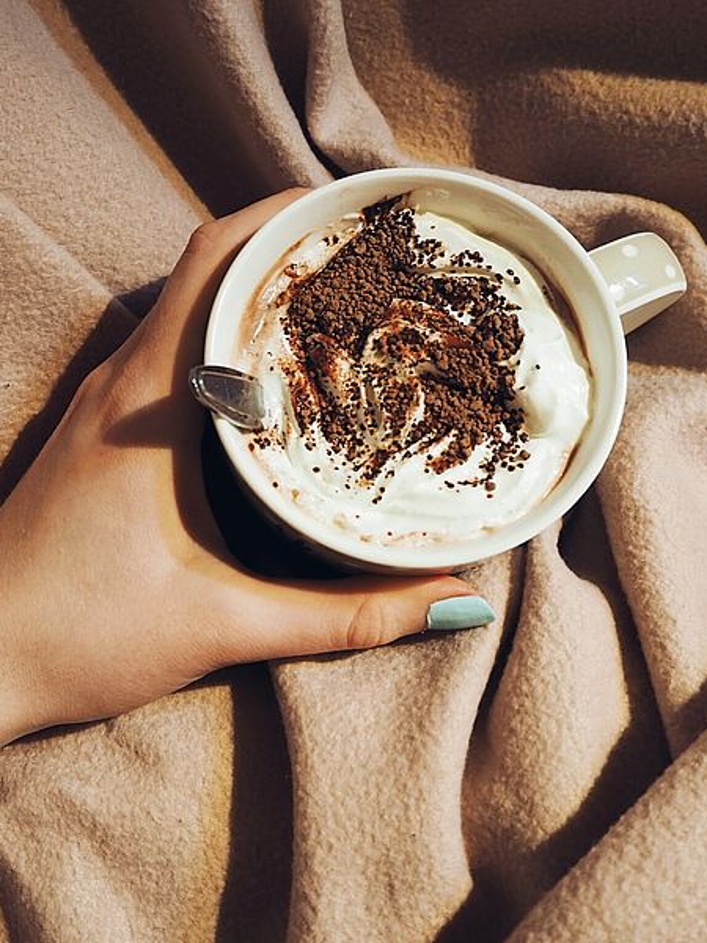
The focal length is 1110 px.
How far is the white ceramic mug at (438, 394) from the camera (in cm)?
25.7
